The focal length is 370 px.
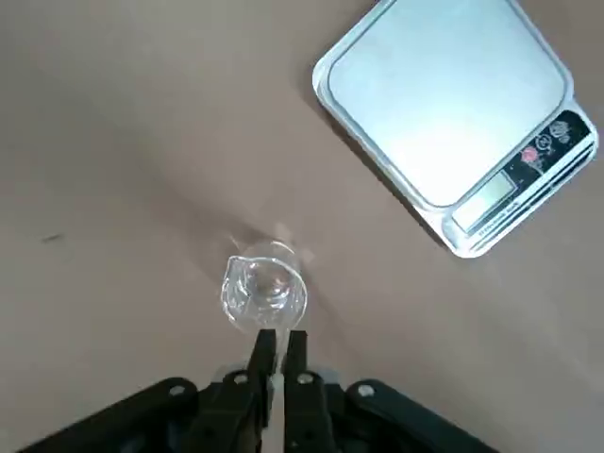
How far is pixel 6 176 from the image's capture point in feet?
0.974

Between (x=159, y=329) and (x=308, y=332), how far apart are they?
134 millimetres

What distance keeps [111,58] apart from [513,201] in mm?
338

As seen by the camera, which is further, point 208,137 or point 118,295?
point 118,295

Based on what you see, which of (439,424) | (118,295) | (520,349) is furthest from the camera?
(520,349)

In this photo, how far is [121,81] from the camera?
28.6 centimetres

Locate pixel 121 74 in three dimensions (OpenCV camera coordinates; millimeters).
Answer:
(-143, -124, 285)

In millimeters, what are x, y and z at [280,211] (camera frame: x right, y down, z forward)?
(-19, -17, 311)

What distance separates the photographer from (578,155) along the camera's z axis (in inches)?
11.42

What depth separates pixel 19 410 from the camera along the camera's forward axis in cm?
33.9

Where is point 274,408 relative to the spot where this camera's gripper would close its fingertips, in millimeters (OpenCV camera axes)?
(-20, 118, 193)

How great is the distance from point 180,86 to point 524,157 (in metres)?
0.278

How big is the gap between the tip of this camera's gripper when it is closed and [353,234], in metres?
0.176

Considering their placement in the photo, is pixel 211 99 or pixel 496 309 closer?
pixel 211 99

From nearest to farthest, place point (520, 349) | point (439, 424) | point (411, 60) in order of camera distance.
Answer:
point (439, 424) → point (411, 60) → point (520, 349)

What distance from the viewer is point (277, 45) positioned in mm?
285

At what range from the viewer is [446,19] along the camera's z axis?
0.839ft

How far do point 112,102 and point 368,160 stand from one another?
21.1 centimetres

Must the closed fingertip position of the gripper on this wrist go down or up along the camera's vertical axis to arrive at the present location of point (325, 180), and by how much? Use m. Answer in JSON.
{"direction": "up", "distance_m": 0.093}

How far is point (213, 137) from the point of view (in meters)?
0.297

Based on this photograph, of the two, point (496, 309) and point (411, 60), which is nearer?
point (411, 60)

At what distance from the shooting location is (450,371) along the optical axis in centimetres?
34.7

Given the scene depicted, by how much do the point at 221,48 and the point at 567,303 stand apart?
0.378 m

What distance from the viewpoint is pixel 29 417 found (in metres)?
0.340

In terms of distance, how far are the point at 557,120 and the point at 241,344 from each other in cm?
32.3

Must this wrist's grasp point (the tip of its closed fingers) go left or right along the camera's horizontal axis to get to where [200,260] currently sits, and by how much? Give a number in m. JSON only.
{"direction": "left", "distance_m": 0.081}

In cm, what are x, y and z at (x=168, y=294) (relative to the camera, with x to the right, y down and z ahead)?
(-11.9, 5.6, 32.2)
